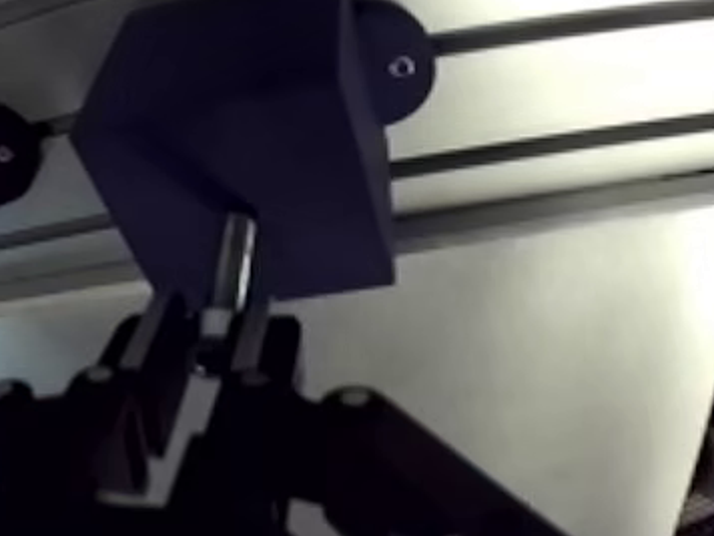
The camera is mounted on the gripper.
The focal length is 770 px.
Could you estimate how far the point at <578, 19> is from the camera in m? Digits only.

0.245

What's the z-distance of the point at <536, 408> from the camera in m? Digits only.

0.383

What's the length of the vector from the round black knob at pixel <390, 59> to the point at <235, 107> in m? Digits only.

0.074

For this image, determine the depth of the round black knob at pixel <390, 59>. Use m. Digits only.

0.242

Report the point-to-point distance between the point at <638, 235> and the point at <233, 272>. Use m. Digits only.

0.180

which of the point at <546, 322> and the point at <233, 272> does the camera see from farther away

point at <546, 322>

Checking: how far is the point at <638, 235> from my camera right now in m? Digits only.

0.296

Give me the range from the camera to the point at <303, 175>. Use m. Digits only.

0.202

